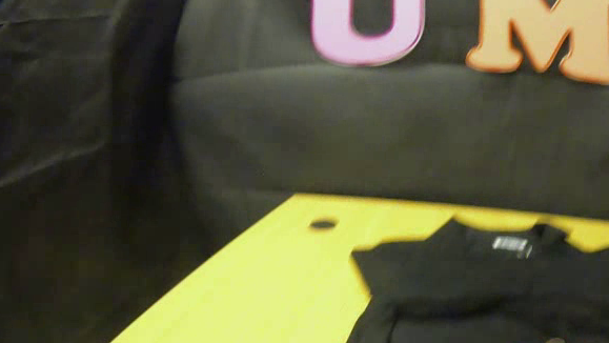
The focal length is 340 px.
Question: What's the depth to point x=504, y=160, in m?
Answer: ~0.583 m.

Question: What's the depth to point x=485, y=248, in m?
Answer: ~0.379 m.

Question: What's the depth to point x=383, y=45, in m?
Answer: ~0.668 m.

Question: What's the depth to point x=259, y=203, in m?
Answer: ~0.864 m.

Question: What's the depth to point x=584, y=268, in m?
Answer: ~0.267 m.

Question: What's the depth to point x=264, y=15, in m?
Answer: ~0.786 m.

